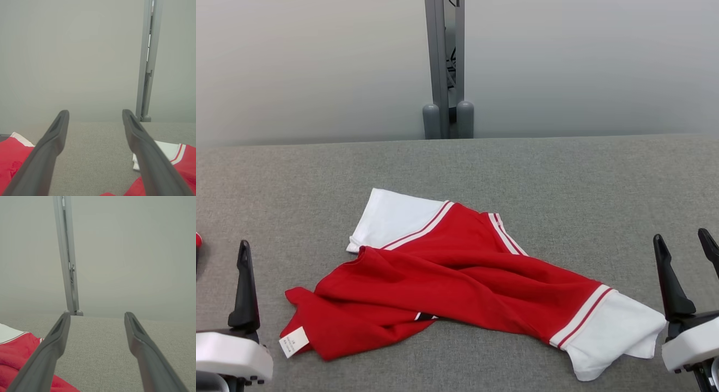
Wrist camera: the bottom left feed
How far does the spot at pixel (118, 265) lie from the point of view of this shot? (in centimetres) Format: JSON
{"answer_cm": 66.2}
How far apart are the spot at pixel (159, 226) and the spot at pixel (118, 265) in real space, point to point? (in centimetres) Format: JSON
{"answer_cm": 23.0}
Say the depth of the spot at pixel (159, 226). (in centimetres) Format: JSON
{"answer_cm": 57.9}
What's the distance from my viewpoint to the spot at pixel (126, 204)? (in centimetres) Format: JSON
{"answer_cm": 57.3}
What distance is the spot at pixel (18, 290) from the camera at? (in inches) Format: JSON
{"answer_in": 31.2}
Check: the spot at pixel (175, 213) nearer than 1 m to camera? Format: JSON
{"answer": true}
